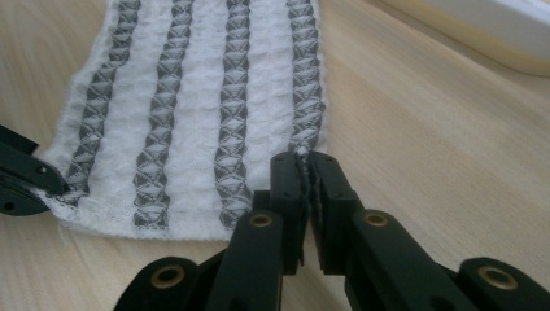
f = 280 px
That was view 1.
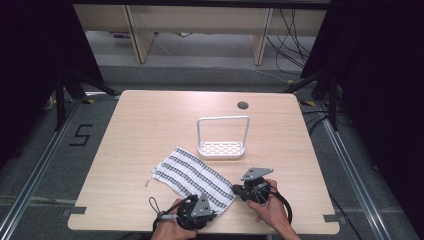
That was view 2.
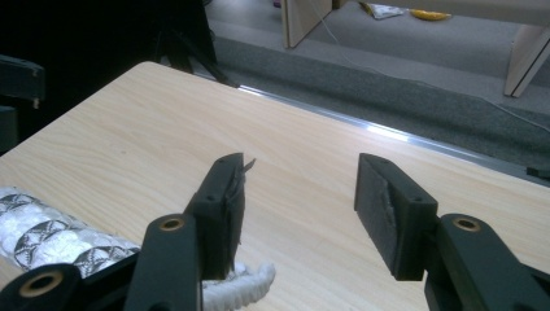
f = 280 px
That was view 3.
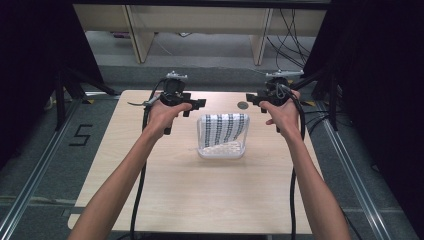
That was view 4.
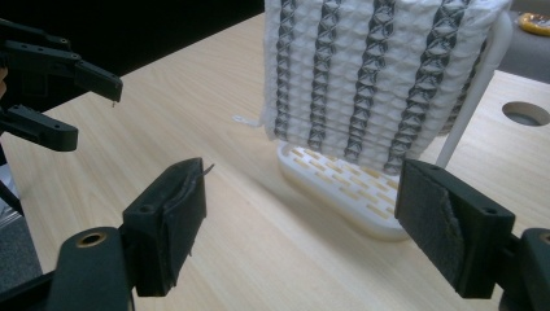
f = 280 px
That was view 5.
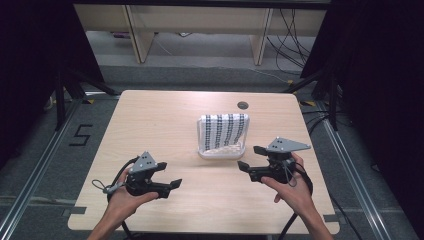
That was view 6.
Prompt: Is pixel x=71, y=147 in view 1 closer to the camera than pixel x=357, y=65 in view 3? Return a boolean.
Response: True

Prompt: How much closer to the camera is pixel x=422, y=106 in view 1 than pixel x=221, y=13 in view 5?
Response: 108.8 cm

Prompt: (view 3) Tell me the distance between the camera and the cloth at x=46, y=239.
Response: About 12.8 cm

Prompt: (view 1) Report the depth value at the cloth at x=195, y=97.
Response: About 14.1 cm

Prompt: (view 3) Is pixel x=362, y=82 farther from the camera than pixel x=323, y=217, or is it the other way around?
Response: Pixel x=362, y=82

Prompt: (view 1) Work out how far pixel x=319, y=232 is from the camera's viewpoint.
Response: About 7.8 cm

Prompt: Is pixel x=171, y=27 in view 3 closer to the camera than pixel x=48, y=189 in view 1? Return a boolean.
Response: False

